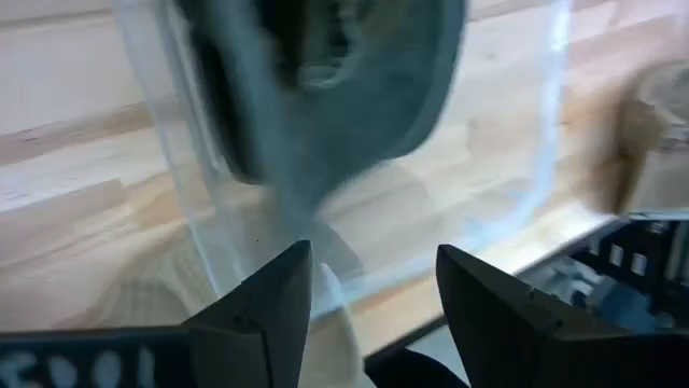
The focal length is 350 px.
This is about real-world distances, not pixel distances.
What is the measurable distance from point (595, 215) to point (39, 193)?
660 mm

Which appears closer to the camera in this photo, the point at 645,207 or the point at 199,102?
the point at 199,102

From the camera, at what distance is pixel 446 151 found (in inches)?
14.56

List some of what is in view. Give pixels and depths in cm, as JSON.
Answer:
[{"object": "bin wall", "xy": [517, 162], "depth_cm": 42.1}]

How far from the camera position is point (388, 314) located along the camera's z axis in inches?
16.32

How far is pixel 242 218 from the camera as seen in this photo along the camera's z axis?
0.973 ft

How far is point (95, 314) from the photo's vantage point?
0.268m

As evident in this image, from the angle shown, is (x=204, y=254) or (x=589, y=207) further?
(x=589, y=207)

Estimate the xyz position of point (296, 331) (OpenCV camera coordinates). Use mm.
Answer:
(-13, 33, 86)

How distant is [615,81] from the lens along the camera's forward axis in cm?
44.7

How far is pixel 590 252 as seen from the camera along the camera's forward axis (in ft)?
2.489

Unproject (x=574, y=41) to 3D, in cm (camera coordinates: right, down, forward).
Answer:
(25.9, -17.8, 39.4)

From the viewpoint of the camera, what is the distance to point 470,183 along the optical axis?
401 millimetres

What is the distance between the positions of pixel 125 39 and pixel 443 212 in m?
0.330

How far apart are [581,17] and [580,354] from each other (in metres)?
0.463

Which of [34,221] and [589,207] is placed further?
[589,207]

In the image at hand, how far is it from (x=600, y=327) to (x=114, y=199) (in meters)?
0.286

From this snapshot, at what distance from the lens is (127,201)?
25.4cm
